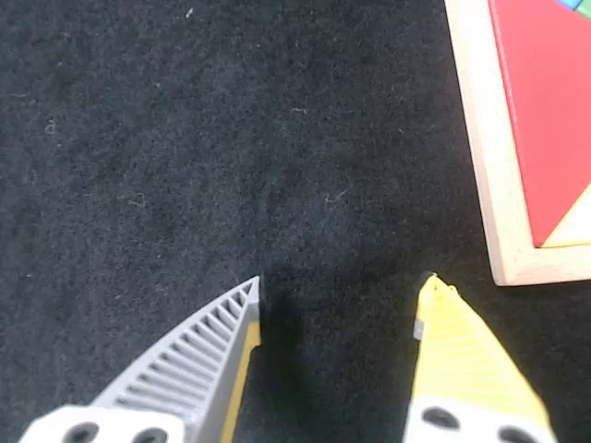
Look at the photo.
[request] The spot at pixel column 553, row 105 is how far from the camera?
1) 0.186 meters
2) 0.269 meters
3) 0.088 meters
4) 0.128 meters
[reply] 4) 0.128 meters
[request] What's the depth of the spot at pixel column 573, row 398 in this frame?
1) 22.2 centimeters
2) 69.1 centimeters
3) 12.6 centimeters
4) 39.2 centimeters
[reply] 3) 12.6 centimeters
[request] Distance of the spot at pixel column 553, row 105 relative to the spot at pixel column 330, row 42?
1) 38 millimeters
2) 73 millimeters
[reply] 2) 73 millimeters
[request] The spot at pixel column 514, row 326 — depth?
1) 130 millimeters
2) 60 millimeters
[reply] 1) 130 millimeters
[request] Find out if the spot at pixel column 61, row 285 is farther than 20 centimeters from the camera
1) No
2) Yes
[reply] 1) No
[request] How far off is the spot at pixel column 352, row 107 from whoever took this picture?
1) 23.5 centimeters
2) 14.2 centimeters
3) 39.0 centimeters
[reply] 2) 14.2 centimeters
